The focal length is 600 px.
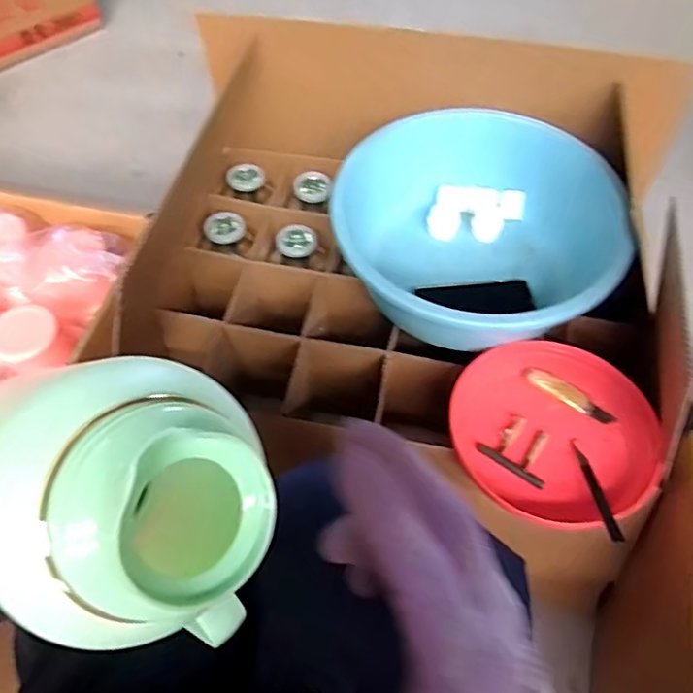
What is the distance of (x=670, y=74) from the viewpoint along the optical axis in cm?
74.2

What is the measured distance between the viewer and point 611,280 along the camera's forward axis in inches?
27.00

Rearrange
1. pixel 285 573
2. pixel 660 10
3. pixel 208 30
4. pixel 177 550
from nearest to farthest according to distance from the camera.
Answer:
1. pixel 177 550
2. pixel 285 573
3. pixel 208 30
4. pixel 660 10

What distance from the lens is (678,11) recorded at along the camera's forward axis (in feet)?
5.28

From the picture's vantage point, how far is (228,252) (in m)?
0.92

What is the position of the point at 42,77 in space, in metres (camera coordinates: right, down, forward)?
(-0.701, -0.620, 1.375)

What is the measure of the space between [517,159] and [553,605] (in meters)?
0.61

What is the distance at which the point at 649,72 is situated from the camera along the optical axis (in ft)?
2.47

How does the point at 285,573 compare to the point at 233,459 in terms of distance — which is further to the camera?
the point at 285,573

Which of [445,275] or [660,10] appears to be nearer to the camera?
[445,275]

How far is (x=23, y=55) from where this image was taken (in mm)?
1379

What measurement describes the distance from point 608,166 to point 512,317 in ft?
0.97

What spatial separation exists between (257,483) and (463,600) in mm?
89

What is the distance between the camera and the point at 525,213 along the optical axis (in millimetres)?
873

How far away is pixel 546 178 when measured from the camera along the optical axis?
853 millimetres

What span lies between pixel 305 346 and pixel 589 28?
1507mm

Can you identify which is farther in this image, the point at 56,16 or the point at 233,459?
the point at 56,16

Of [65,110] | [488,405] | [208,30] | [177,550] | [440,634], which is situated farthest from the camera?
[65,110]

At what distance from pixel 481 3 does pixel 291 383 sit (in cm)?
157.1

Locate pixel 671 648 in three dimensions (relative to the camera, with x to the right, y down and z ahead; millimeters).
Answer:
(317, 295, 583)

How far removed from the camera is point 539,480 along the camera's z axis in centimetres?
68.0

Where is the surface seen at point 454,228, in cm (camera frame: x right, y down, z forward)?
(16.0, -17.4, 88.2)

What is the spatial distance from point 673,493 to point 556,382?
0.576ft
